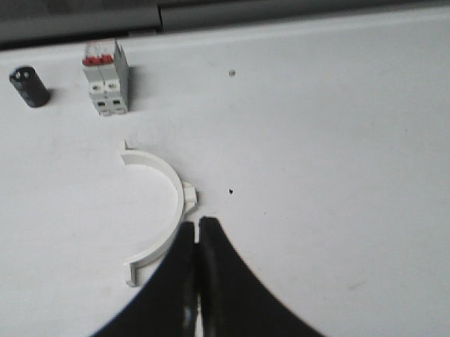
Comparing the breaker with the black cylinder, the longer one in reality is the breaker.
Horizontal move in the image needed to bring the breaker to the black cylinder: left.
